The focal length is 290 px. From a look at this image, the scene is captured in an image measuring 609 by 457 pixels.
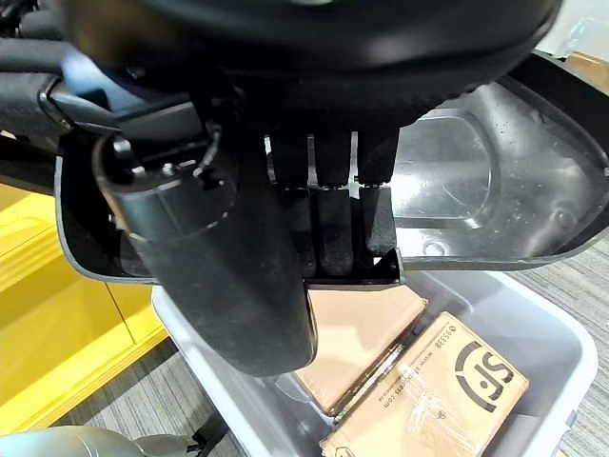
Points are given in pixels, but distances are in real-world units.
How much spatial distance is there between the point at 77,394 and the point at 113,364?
0.086 meters

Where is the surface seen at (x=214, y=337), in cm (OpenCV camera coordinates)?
(-2.5, 2.8, 8.1)

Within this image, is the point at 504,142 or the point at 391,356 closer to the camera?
the point at 504,142

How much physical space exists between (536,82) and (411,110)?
186 mm

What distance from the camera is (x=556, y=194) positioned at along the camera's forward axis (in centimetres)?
15.7

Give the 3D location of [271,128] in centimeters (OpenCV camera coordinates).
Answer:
(-0.8, -2.6, 6.9)

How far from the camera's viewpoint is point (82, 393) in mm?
616

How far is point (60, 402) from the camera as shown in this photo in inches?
23.16

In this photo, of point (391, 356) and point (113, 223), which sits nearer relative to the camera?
point (113, 223)

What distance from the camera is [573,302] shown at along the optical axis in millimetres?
863

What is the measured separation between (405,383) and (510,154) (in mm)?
385

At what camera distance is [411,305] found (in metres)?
0.538

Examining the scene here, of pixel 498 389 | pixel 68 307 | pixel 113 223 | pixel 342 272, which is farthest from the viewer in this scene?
pixel 68 307

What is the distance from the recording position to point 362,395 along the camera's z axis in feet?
1.438

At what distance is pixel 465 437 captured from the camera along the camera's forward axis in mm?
396

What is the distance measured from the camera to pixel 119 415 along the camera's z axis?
756mm

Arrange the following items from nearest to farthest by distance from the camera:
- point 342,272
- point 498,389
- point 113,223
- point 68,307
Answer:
point 342,272, point 113,223, point 498,389, point 68,307

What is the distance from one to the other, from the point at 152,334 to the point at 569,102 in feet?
2.572

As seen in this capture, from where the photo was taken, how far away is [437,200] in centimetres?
15.8

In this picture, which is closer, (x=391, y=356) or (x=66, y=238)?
(x=66, y=238)

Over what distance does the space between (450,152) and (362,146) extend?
0.332ft

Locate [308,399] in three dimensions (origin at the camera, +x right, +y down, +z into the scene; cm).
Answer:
(0.7, 26.9, 47.4)

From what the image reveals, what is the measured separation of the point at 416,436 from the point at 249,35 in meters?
0.499
